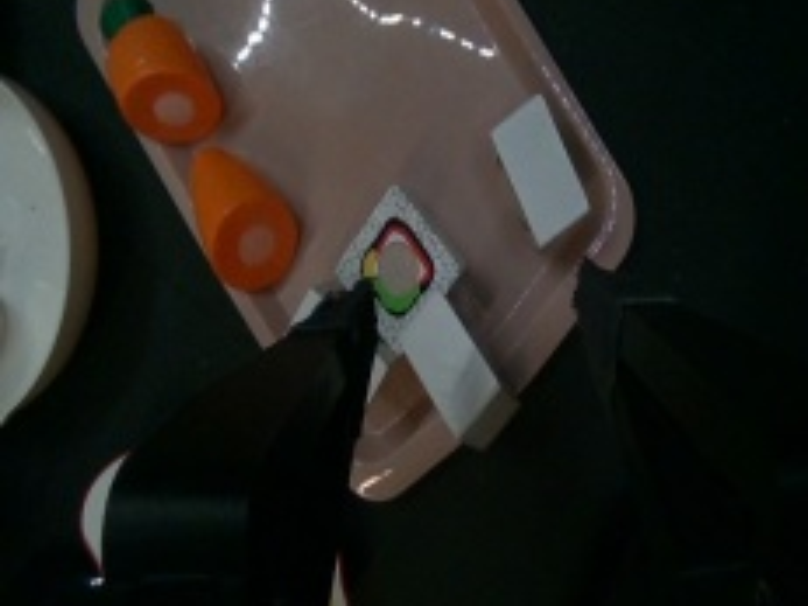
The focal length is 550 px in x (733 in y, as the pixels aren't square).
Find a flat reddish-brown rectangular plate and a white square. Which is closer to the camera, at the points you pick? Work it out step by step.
Flat reddish-brown rectangular plate: at (379, 33), depth ≈ 23.8 cm
White square: at (536, 159), depth ≈ 19.5 cm
Compare the depths: 19.5 < 23.8
Closer: white square
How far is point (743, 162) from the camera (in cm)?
22.5
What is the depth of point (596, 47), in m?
0.23
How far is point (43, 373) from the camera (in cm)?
22.9
